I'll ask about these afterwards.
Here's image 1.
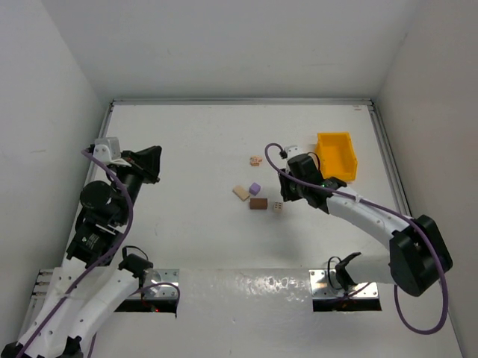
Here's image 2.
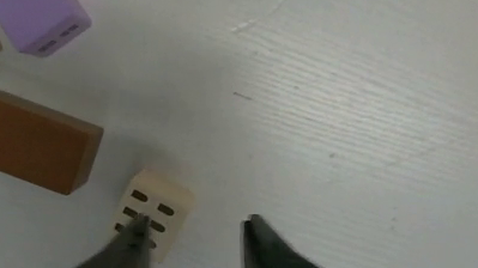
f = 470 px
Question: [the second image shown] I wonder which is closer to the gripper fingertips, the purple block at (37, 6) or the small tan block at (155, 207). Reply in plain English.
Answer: The small tan block sits closer.

